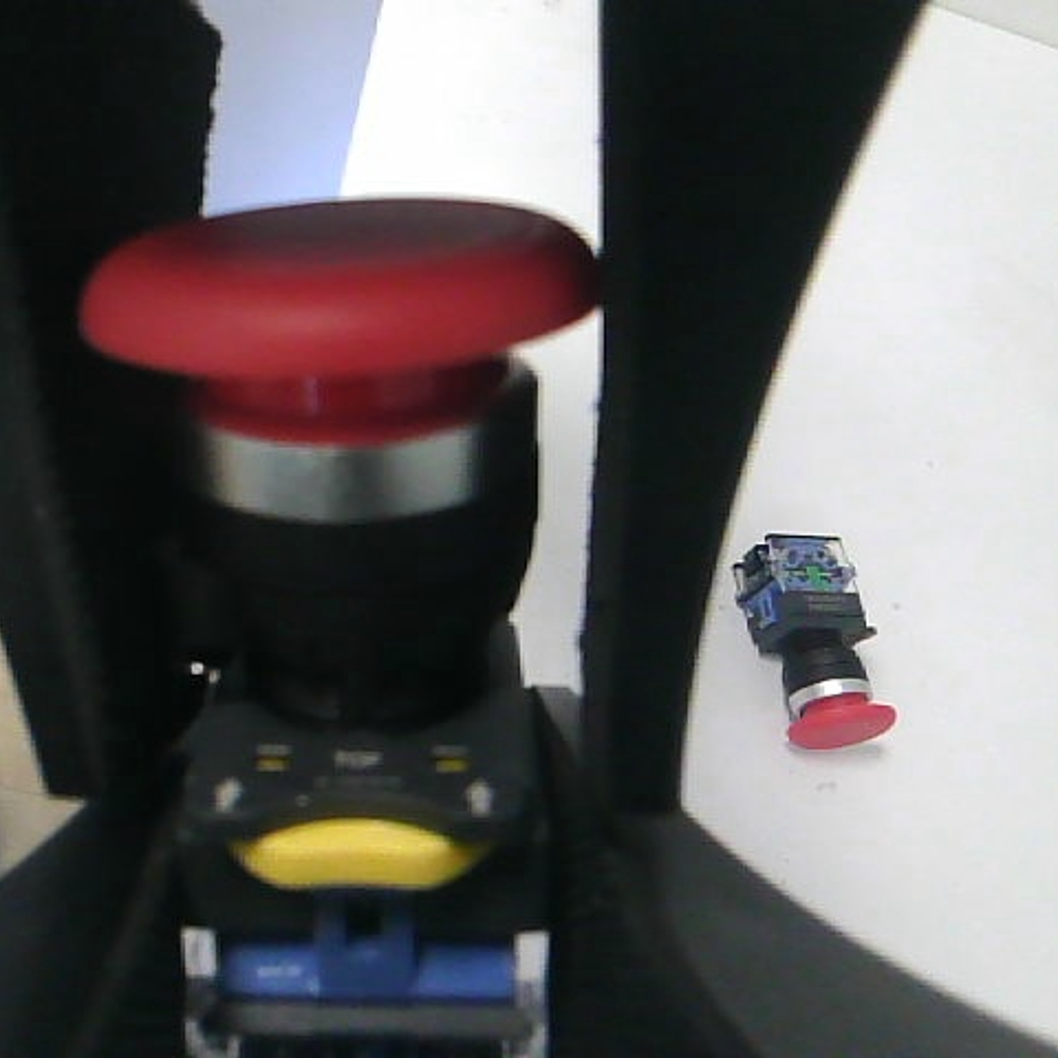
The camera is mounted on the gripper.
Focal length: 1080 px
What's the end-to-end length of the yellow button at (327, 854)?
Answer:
19 millimetres
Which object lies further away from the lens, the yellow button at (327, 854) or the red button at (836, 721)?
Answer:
the red button
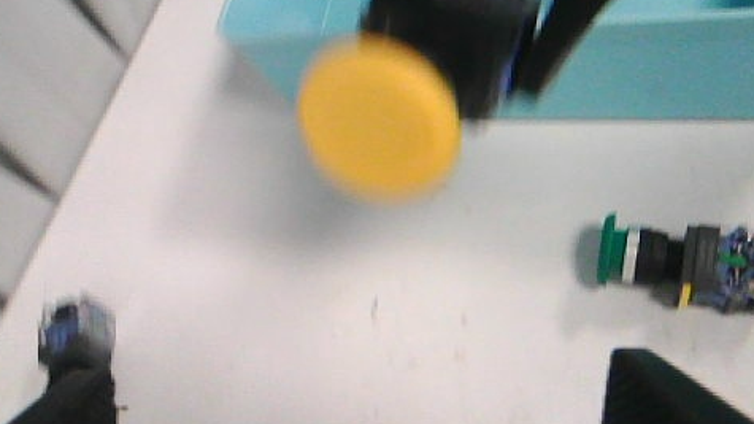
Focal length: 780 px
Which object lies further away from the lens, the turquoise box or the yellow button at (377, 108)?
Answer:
the turquoise box
